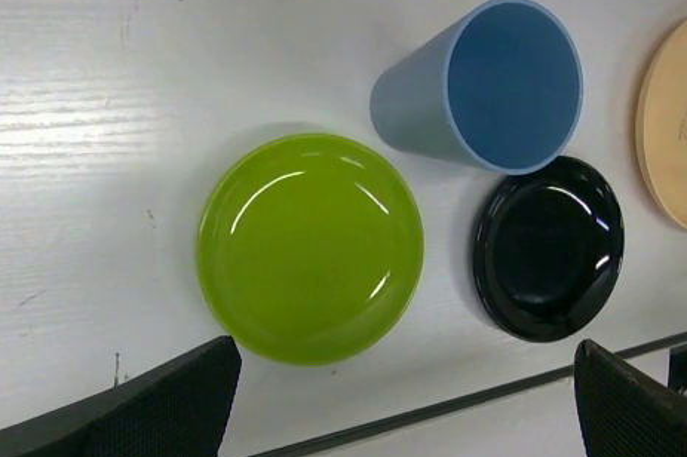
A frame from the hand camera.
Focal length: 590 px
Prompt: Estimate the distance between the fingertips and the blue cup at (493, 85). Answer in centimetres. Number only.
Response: 25.7

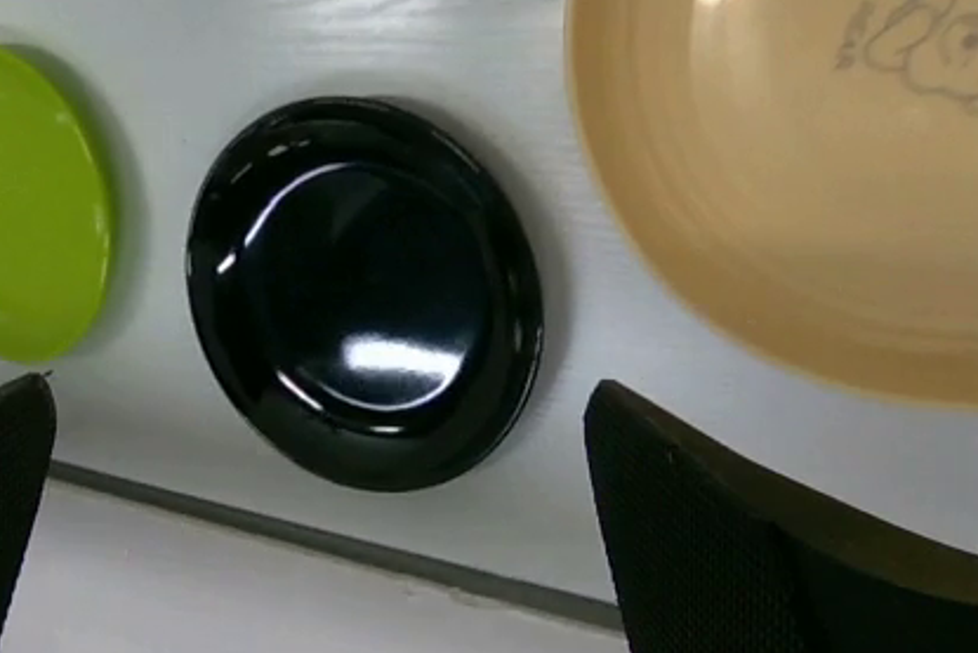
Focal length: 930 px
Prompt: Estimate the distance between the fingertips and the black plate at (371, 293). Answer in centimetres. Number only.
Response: 20.0

